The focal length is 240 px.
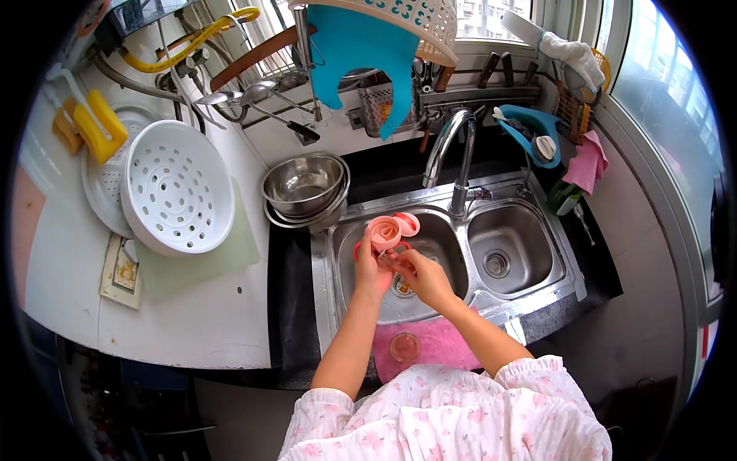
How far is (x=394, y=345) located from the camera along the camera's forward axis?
50.8cm

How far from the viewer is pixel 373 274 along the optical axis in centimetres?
41.4

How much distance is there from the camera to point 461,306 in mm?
357

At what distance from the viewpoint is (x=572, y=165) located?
444 mm

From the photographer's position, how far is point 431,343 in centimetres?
51.7

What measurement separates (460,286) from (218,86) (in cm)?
83.6

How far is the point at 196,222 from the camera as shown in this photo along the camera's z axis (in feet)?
1.022

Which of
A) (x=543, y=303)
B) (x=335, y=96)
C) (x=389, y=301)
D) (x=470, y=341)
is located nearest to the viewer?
(x=470, y=341)

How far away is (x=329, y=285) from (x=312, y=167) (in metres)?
0.331

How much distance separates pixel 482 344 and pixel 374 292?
21.0cm

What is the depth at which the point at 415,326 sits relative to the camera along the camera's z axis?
1.776ft

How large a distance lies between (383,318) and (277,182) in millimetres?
544

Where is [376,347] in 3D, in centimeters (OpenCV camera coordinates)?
(1.0, 29.2, 53.3)

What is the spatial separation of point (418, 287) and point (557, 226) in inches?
21.95

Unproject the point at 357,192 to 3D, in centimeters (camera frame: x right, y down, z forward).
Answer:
(-4.8, -12.0, 75.9)

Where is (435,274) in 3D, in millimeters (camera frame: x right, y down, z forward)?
(109, 78, 393)

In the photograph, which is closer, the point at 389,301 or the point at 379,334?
the point at 379,334

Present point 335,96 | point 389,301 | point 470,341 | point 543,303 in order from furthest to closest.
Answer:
point 389,301 > point 543,303 > point 335,96 > point 470,341

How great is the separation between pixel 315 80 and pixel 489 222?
27.74 inches

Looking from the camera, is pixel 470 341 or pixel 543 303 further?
pixel 543 303

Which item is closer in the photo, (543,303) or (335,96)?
(335,96)

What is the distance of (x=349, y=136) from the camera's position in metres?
0.712

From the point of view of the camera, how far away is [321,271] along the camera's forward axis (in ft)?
2.149
